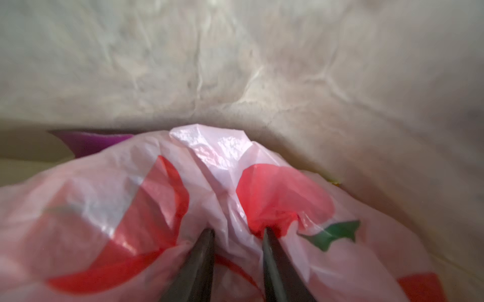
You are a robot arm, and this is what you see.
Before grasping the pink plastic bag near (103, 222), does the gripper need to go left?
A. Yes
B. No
A
